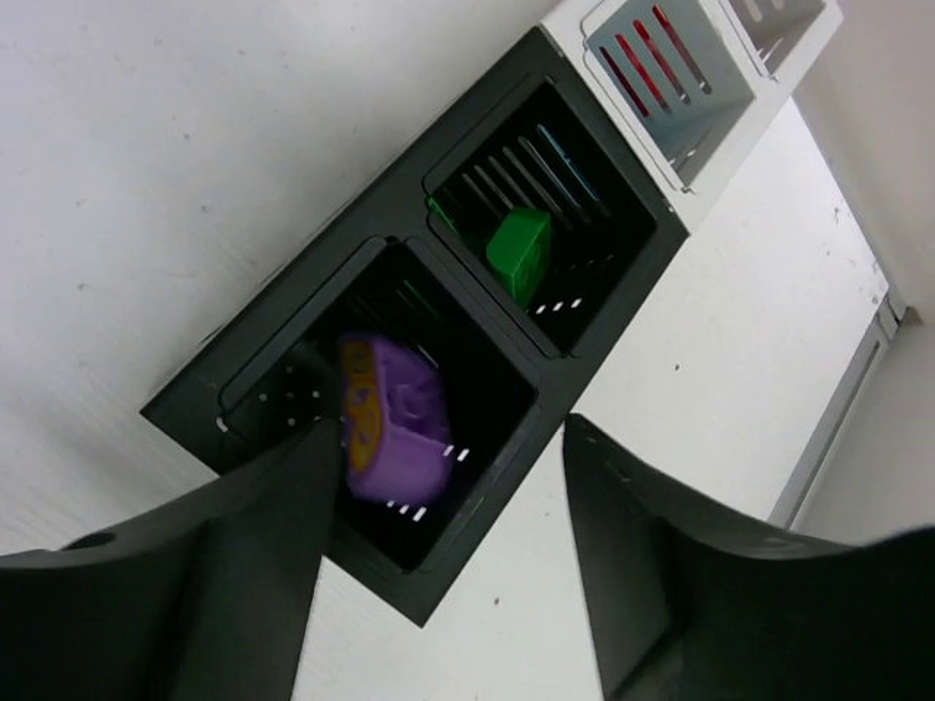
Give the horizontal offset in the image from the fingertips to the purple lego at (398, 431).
left: 1.8 cm
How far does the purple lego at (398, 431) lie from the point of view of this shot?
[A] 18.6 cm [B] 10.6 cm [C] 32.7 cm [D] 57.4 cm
[A] 18.6 cm
